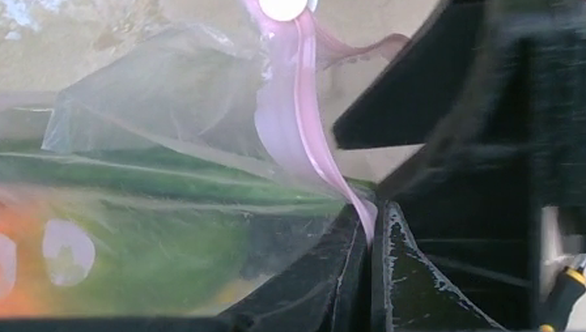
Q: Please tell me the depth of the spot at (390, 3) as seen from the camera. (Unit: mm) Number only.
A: 364
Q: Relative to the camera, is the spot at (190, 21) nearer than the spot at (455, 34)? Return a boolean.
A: false
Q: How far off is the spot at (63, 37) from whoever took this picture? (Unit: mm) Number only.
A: 362
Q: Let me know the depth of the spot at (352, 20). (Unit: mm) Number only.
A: 364
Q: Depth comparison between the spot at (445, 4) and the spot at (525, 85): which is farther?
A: spot at (445, 4)
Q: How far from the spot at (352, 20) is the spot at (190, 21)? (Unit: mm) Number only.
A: 101
